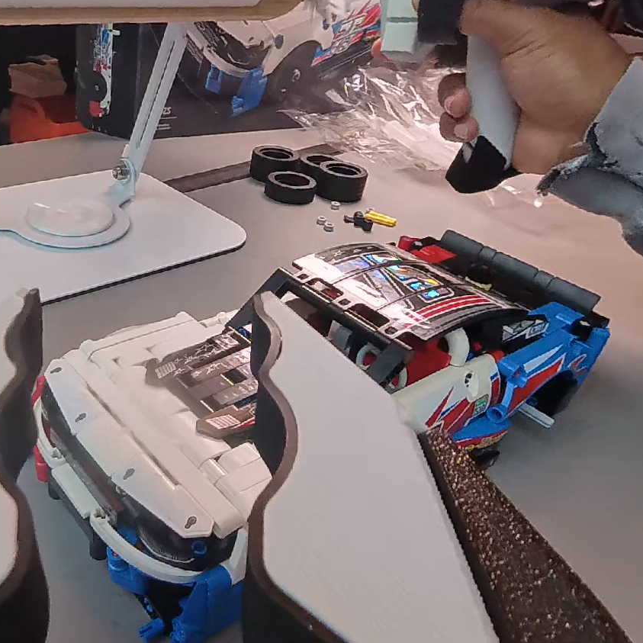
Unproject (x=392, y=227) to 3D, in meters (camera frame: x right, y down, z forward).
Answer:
(0.049, -0.073, 0.533)

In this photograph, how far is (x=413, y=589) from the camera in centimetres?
7.4

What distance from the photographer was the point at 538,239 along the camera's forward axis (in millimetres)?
569

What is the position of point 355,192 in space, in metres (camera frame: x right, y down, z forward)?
(0.021, -0.108, 0.563)

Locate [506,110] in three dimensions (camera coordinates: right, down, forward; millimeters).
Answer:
(102, -124, 420)

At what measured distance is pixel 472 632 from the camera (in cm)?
7.0

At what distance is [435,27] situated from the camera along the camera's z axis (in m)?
0.396

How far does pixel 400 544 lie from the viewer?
79mm

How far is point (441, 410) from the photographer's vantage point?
10.49 inches

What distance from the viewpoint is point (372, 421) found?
10.0 centimetres

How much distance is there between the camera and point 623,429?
35.7 centimetres

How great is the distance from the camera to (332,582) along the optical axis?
72 millimetres
